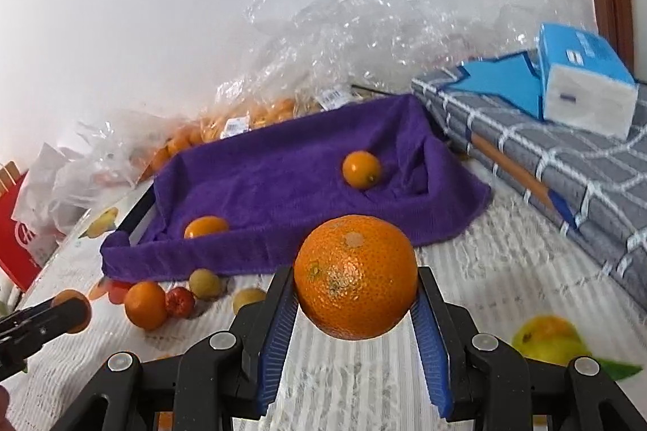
If the robot picked up the orange at (354, 267), which horizontal direction would it need to carry it to reach the red fruit at (178, 301)?
left
Which way along the image's horizontal axis does the purple towel at (276, 183) need to go to meet the red fruit at (178, 301)? Reply with left or right.
left
Camera-relative depth: does the red fruit at (178, 301) move closer or farther to get to the purple towel at (276, 183)?
farther
With an aperture of 1.5 centimetres, is the gripper wide enough for the orange at (354, 267)?
nope
